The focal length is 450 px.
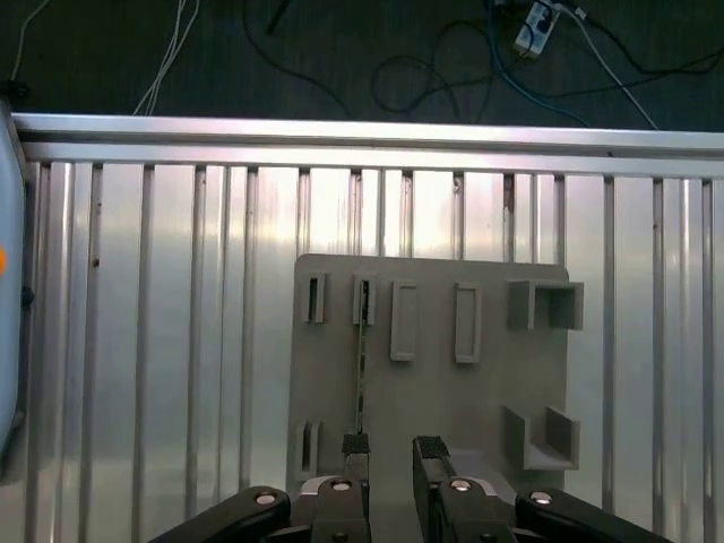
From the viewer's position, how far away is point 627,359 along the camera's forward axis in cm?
34.4

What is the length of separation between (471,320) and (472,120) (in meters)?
0.995

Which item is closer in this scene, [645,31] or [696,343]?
[696,343]

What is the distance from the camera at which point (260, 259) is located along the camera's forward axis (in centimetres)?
34.2

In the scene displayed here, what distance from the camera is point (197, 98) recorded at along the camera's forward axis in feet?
3.836

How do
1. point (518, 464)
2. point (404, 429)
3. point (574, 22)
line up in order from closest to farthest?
point (518, 464)
point (404, 429)
point (574, 22)

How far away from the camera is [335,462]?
328mm

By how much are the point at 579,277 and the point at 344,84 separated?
0.998 meters

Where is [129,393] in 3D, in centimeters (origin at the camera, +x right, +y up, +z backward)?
(-17.3, -8.7, -33.5)

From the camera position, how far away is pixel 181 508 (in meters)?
0.333

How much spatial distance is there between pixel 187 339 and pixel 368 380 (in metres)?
0.140

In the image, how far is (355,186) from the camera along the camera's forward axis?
0.350 metres

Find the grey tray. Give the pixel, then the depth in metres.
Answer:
(430, 396), 0.332 metres

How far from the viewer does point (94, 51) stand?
1183 millimetres

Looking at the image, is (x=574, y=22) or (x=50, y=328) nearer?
(x=50, y=328)

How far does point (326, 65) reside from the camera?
117.7 cm

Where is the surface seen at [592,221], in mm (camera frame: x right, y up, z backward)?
(181, 44, -348)

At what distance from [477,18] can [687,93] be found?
2.013 feet
